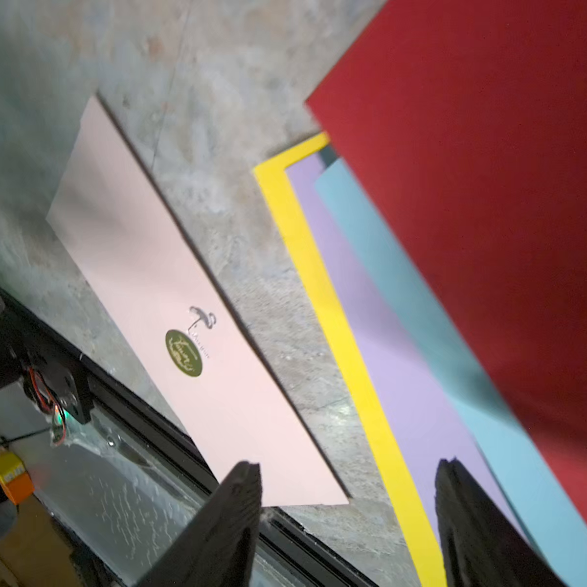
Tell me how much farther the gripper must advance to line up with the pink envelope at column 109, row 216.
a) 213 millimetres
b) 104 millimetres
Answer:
b) 104 millimetres
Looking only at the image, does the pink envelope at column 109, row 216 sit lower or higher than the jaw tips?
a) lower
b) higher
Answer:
b) higher
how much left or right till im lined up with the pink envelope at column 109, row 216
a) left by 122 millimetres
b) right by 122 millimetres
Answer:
a) left by 122 millimetres
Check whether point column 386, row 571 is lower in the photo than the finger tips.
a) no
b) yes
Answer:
b) yes
